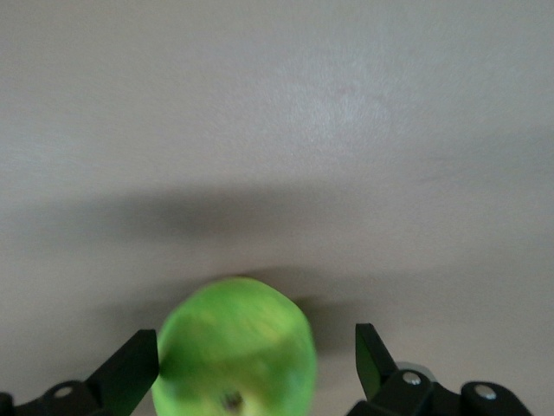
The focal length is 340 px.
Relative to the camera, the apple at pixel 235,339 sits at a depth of 138 millimetres.
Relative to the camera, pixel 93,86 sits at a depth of 161 millimetres.
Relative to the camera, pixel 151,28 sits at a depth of 156 millimetres.
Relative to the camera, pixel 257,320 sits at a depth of 143 millimetres.
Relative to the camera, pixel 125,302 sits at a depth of 180 millimetres.
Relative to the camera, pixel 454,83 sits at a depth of 161 millimetres.
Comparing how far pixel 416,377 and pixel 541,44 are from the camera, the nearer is pixel 416,377.
